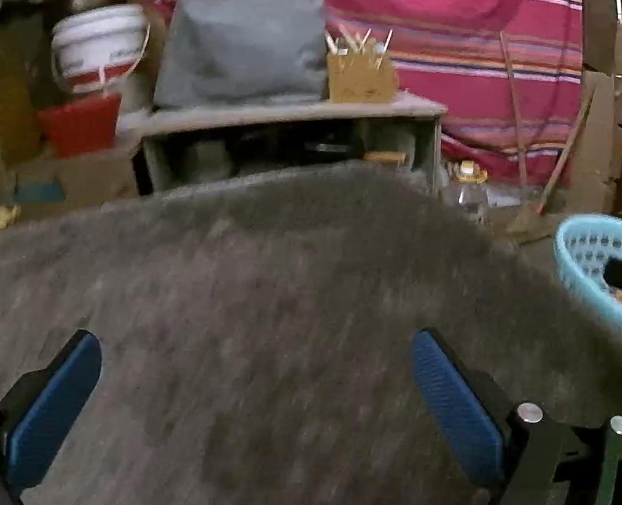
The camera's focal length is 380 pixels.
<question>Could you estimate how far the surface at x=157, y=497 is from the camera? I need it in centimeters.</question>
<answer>17.1 cm from the camera.</answer>
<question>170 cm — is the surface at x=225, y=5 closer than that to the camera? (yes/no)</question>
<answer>Yes.</answer>
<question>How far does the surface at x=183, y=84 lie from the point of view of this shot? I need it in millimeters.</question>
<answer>It's about 960 mm away.</answer>
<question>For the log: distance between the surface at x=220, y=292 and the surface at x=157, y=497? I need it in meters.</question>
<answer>Somewhere around 0.202 m.</answer>
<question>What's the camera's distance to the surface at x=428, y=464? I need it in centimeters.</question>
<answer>About 19.1 cm.</answer>
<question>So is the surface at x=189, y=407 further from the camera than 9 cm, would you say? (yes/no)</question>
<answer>Yes.</answer>
